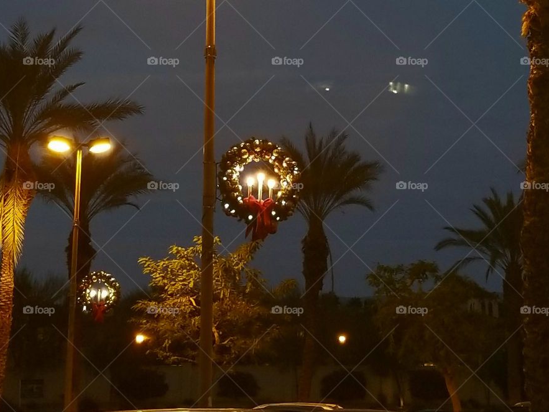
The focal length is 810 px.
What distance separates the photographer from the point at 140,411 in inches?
300

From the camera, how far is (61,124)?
70.6 ft

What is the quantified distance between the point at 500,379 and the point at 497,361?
106 cm

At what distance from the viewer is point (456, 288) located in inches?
1215

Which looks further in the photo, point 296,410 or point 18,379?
point 18,379

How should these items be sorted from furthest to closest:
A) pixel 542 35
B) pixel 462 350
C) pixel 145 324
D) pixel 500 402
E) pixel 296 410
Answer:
pixel 500 402 > pixel 462 350 > pixel 145 324 > pixel 542 35 > pixel 296 410

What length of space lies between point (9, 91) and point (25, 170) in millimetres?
2080

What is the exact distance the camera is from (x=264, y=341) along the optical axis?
20313 millimetres

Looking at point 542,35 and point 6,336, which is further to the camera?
point 6,336

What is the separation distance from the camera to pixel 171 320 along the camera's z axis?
62.0 feet

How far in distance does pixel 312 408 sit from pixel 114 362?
29.3 metres

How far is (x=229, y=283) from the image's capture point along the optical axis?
757 inches

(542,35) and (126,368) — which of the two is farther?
(126,368)

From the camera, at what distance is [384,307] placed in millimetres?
30933

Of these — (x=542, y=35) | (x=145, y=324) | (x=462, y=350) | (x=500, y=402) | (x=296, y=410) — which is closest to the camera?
(x=296, y=410)

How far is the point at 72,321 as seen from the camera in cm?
1788

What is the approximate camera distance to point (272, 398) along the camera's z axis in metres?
37.2

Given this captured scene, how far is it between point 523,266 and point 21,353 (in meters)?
32.1

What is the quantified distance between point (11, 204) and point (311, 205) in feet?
32.3

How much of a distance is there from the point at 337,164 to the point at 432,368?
14.9 meters

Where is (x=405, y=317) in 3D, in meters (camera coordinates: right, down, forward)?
(5.00, 4.27, 30.85)

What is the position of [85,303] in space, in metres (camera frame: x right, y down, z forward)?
(-5.11, 2.63, 21.80)

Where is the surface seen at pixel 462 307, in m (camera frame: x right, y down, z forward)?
(7.25, 3.90, 31.10)
